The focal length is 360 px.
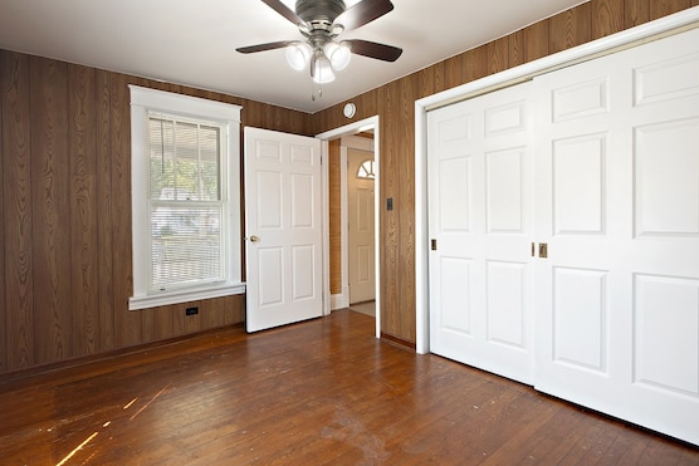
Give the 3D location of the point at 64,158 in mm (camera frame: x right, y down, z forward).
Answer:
(-2429, -635, 2997)

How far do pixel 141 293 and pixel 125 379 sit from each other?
852mm

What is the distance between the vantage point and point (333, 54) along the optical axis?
2115 mm

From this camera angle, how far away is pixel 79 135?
3.06 m

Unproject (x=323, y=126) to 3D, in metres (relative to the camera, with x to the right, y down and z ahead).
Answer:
(-0.32, -1.33, 4.42)

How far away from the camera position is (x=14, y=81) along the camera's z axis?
109 inches

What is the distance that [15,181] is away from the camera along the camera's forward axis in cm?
279

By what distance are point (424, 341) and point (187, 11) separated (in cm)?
316

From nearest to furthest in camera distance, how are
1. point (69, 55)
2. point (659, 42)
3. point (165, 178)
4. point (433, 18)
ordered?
point (659, 42) < point (433, 18) < point (69, 55) < point (165, 178)

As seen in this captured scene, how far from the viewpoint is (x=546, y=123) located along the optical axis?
2.47 meters

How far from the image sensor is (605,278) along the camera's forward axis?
226 cm

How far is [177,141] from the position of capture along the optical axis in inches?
142

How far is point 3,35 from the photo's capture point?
2.53 meters

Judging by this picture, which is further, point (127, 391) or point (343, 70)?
point (343, 70)

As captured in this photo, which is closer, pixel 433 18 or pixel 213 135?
pixel 433 18

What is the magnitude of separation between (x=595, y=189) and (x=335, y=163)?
324 cm

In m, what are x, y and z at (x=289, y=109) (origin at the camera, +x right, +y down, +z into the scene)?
(-0.75, -1.54, 4.42)

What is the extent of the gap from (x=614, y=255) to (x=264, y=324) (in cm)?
323

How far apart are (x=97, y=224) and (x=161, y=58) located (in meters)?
1.56

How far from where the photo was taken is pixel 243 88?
12.2 ft

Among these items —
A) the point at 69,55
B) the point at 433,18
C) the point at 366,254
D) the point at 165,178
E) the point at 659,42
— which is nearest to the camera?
the point at 659,42

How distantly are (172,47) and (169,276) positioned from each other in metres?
2.12
